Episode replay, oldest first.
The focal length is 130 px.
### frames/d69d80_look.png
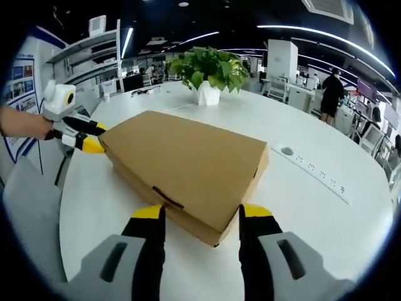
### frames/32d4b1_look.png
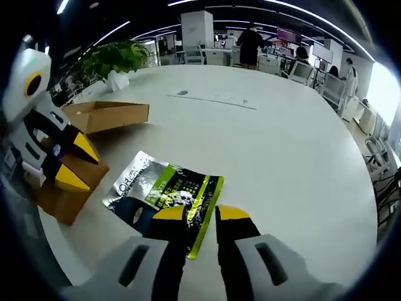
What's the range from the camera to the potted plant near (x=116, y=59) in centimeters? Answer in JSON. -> {"estimate_cm": 43.8}
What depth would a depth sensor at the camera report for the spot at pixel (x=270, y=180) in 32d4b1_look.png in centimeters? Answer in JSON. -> {"estimate_cm": 18.1}
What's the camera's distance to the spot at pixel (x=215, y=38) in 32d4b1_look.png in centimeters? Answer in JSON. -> {"estimate_cm": 407.1}
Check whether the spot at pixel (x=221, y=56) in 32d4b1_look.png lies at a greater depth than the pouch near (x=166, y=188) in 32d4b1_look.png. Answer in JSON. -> {"estimate": true}
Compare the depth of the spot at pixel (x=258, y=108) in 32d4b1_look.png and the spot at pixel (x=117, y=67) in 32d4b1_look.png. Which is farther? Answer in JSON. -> {"estimate": "spot at pixel (x=117, y=67) in 32d4b1_look.png"}
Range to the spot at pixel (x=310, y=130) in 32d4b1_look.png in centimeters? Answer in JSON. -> {"estimate_cm": 26.5}
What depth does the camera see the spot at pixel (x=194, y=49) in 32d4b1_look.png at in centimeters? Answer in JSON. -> {"estimate_cm": 249.5}
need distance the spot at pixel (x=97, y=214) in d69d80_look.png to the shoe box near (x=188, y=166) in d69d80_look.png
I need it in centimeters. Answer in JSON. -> {"estimate_cm": 21.1}
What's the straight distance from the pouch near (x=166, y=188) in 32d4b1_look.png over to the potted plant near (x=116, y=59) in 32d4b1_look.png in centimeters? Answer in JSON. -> {"estimate_cm": 66.1}
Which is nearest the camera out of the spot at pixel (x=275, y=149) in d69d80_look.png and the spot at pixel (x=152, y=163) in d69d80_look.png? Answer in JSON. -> {"estimate": "spot at pixel (x=152, y=163) in d69d80_look.png"}
